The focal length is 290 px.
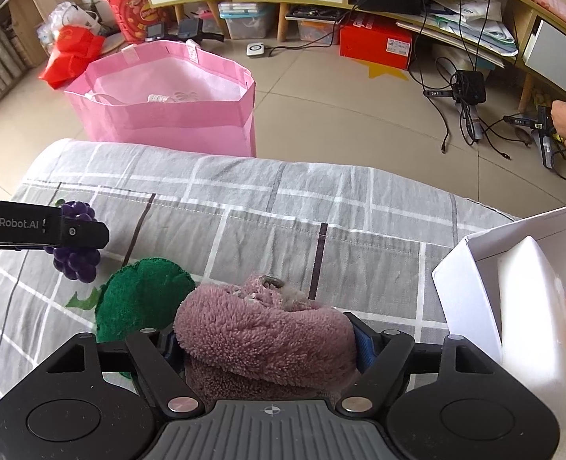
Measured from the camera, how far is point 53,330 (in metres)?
0.163

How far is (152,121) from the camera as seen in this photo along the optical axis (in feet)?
0.803

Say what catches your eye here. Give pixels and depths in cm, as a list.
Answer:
- toy grapes (76, 256): 15.8 cm

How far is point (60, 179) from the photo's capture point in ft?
0.781

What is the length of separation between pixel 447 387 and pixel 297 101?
2.374ft

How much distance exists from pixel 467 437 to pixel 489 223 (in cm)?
19.0

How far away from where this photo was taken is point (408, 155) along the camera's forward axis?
0.580 meters

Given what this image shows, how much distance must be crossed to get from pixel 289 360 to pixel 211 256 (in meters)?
0.106

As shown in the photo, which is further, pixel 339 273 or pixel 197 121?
pixel 197 121

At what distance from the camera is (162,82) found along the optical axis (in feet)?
1.141

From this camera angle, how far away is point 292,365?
0.089m

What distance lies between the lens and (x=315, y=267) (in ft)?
0.565

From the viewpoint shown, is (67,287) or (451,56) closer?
(67,287)

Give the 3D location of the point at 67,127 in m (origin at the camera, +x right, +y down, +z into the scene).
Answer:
(-0.739, -0.378, 0.779)

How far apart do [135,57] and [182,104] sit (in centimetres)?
20.0

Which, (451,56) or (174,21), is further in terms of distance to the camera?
(174,21)

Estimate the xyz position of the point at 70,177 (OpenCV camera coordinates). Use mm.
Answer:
(-211, -58, 237)

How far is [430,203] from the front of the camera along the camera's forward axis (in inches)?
7.47
